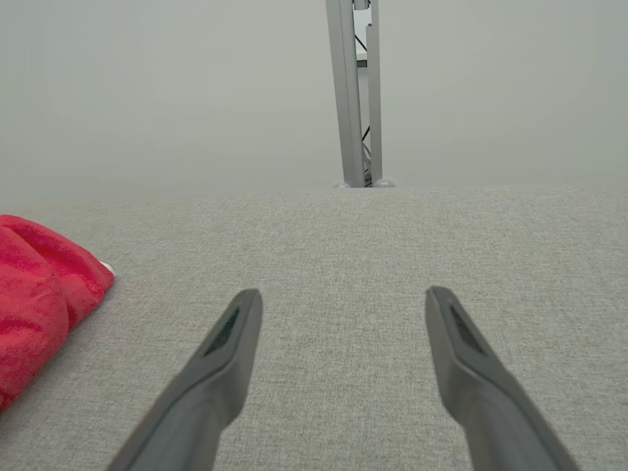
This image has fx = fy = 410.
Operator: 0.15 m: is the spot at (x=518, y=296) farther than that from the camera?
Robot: yes
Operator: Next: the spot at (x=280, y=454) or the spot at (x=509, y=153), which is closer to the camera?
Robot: the spot at (x=280, y=454)
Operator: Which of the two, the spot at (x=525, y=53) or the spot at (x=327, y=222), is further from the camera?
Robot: the spot at (x=525, y=53)
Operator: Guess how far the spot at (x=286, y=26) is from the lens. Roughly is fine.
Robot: 0.59 m
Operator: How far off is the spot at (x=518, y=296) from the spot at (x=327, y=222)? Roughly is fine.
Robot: 0.16 m
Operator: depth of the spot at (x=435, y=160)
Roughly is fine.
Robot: 0.66 m
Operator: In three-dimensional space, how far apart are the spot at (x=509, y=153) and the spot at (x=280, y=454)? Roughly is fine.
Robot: 0.60 m
